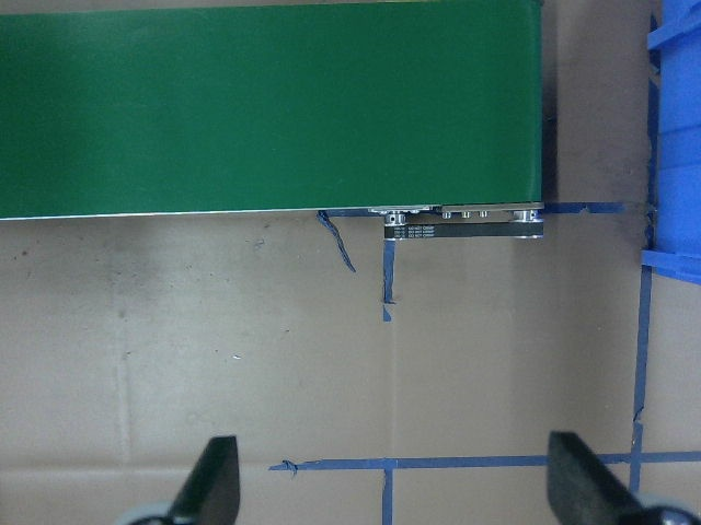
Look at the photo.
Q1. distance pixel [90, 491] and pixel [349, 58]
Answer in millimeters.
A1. About 458 millimeters apart.

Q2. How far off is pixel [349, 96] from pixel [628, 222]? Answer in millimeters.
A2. Around 280 millimeters, point to point.

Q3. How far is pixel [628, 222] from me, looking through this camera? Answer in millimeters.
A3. The depth is 464 millimeters.

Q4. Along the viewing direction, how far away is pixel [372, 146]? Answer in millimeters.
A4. Looks like 385 millimeters.

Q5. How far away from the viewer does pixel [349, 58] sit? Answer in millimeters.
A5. Estimated at 380 millimeters.

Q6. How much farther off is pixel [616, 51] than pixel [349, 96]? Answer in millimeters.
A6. I'd say 66 millimeters.

